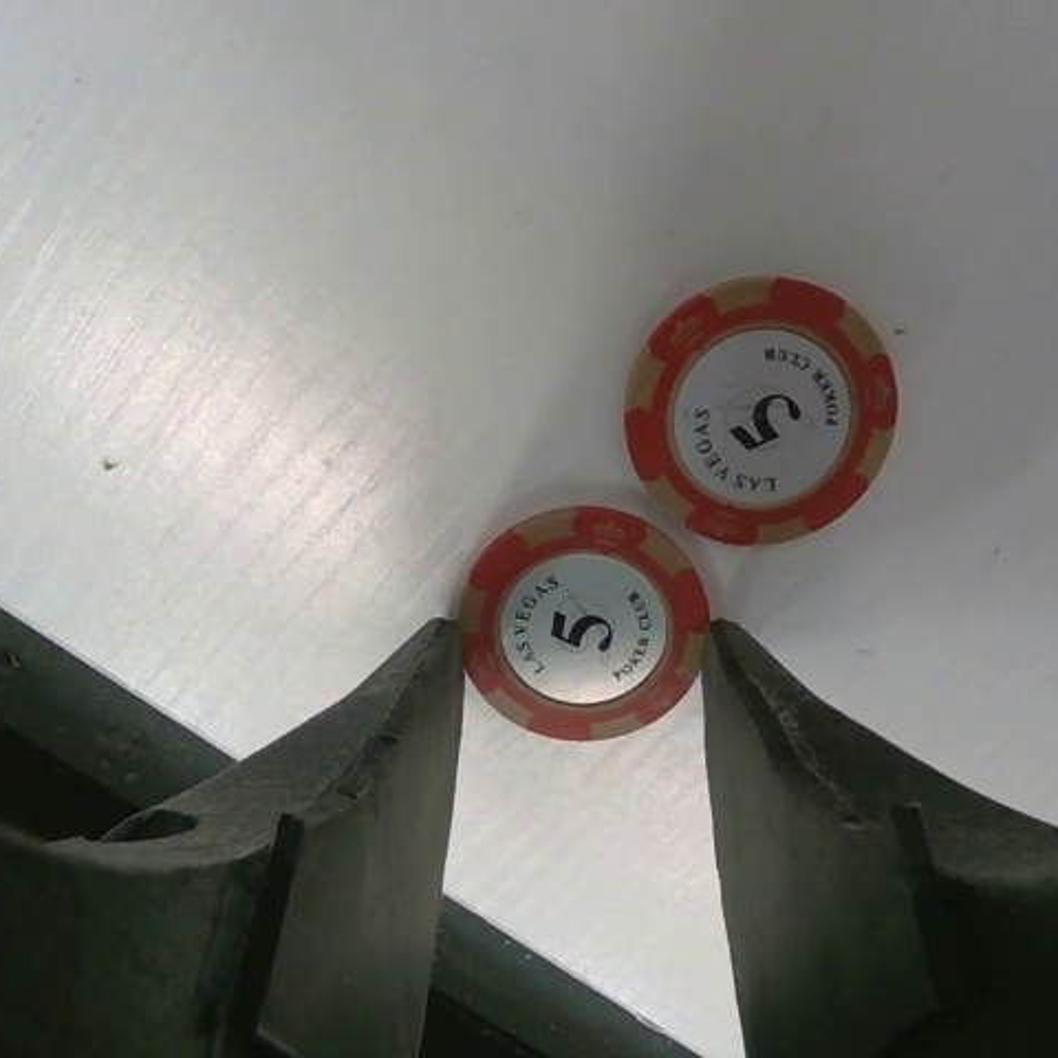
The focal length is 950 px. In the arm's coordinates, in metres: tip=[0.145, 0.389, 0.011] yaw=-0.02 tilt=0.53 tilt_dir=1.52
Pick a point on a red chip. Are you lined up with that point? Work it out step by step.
Red chip: pixel (587, 622)
Spot straight below the gripper: (584, 635)
Error right in the picture ~ 0.000 m
Error up in the picture ~ 0.003 m
Picture right, in the arm's axes = (cos(yaw), sin(yaw)) = (cos(-0.02), sin(-0.02)) = (1.000, -0.020)
Picture up, in the arm's axes = (-sin(yaw), cos(yaw)) = (0.020, 1.000)
Move = error right * picture right + error up * picture up = 0.000 * (1.000, -0.020) + 0.003 * (0.020, 1.000) = (0.000, 0.003) m
Target = tip + move = (0.145, 0.389) + (0.000, 0.003) = (0.145, 0.392) m
Length of the move = sqrt(0.000**2 + 0.003**2) = 0.003 m
Lined up (within 0.02 m)? 0.003 < 0.02, so yes
